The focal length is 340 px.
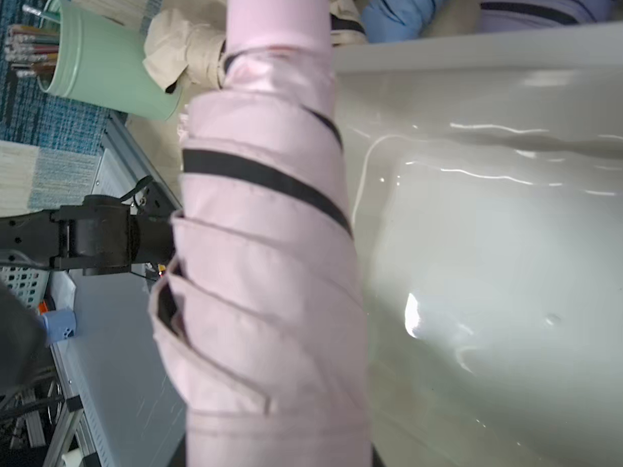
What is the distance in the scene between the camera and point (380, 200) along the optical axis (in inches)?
11.78

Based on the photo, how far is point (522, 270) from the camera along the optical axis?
0.24 metres

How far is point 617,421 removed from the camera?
0.22 metres

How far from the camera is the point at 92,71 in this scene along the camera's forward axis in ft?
1.27

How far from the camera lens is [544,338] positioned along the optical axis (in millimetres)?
235

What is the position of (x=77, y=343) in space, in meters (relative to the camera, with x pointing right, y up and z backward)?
(-0.516, -0.225, -0.705)

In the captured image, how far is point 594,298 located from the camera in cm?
22.1

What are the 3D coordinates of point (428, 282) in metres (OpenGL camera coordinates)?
(0.089, -0.035, -0.276)

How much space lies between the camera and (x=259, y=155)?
5.9 cm

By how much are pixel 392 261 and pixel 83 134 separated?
634 mm

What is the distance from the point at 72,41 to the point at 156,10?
0.865 ft

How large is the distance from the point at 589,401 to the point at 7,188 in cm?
82.9

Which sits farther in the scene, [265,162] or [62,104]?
[62,104]

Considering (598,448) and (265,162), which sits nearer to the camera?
(265,162)

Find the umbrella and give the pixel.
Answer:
(268, 265)

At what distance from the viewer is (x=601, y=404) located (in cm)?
22.1

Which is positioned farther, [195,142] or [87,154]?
[87,154]

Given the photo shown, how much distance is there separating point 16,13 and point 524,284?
69.9 centimetres
